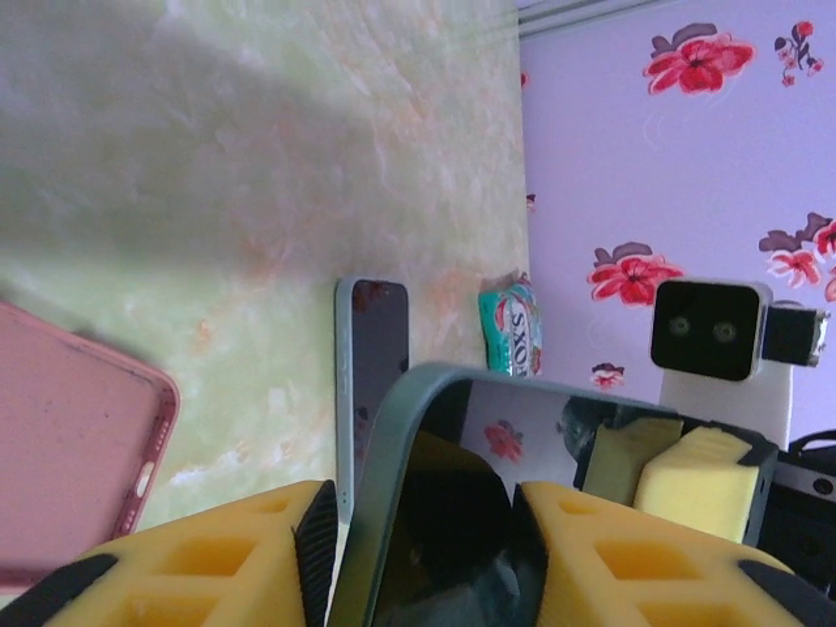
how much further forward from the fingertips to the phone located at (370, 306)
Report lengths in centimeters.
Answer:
20.9 centimeters.
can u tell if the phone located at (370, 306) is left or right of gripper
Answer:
Left.
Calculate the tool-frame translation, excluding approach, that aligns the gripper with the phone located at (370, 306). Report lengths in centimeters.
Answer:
3.4 centimeters left / 7.8 centimeters down.
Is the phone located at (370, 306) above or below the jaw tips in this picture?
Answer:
Above.
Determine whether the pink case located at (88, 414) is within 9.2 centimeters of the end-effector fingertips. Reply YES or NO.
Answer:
NO.
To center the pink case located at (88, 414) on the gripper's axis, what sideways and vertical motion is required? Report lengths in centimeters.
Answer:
11.5 centimeters left / 4.2 centimeters down.
